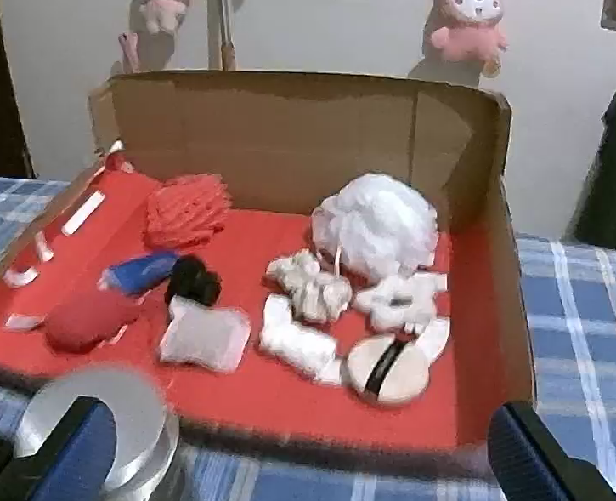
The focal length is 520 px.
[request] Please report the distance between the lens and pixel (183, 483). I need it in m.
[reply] Its depth is about 0.185 m.
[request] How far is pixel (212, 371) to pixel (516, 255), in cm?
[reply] Somewhere around 21.1 cm.
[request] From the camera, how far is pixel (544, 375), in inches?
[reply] Depth: 13.1 in.
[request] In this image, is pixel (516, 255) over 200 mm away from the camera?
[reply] Yes.
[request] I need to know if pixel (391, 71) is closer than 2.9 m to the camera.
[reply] Yes.
